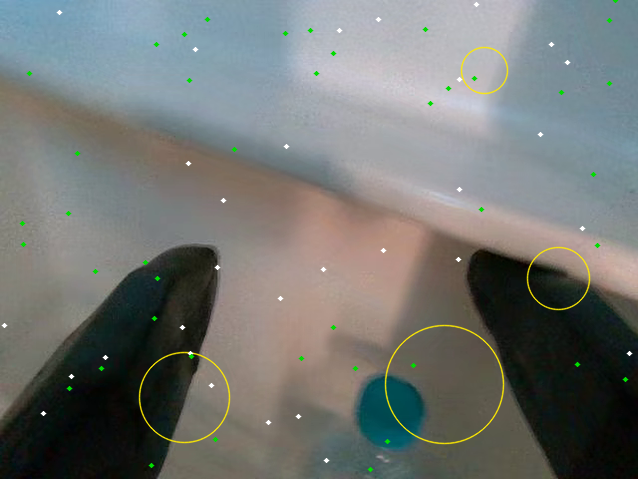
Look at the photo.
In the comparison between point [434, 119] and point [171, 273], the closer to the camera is point [171, 273].
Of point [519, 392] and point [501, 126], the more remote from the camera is point [501, 126].
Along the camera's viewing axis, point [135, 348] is 2.3 inches out.
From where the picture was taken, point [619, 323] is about 2.5 inches away.
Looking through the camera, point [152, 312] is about 2.5 inches away.
